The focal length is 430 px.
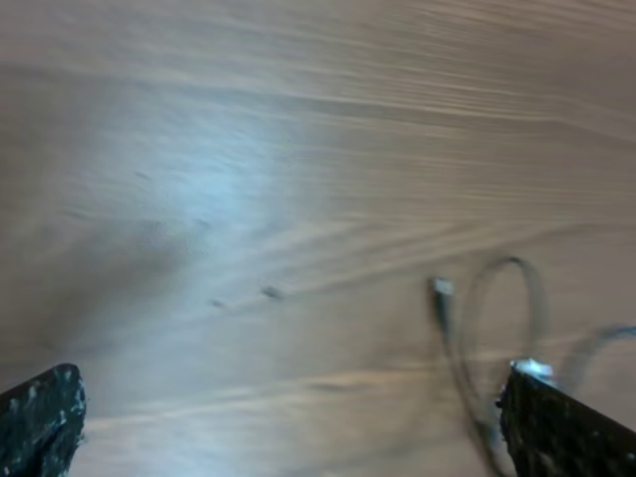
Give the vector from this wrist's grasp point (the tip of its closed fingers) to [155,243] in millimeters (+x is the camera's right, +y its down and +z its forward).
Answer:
(-100, -31, 179)

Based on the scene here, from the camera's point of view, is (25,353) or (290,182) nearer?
(25,353)

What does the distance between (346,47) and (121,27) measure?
0.514 feet

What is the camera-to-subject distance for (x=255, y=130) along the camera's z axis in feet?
0.973

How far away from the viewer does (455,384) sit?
39.8 cm

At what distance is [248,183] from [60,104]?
0.402ft

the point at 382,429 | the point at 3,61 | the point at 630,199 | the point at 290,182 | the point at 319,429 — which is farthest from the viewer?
the point at 630,199

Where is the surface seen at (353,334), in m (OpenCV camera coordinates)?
(0.028, 0.077, 0.345)

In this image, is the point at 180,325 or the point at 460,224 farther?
the point at 460,224

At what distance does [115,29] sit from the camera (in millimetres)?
254

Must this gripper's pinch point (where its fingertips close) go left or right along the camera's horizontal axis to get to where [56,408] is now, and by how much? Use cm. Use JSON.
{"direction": "left", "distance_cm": 4.6}

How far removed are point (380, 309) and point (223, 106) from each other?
0.198 meters

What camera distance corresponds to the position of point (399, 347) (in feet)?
1.204

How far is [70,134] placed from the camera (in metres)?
0.248

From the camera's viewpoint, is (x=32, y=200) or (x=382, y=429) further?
(x=382, y=429)

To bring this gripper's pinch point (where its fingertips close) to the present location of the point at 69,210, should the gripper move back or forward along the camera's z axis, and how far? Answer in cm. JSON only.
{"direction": "forward", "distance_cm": 15.5}

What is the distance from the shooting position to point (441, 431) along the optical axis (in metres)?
0.396

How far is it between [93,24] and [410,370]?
34.5 cm

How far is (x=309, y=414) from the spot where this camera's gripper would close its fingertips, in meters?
0.260

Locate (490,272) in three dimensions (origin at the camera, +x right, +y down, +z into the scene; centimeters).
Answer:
(16.0, 3.1, 40.6)

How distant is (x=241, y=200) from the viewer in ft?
0.972

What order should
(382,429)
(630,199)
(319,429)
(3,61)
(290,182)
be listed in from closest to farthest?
1. (3,61)
2. (290,182)
3. (319,429)
4. (382,429)
5. (630,199)

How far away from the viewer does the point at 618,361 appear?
507 mm

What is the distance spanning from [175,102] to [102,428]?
0.214m

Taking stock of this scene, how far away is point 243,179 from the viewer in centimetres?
29.6

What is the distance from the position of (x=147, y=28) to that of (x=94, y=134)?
0.074 metres

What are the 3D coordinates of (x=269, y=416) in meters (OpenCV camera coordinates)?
(-0.036, 0.133, 0.319)
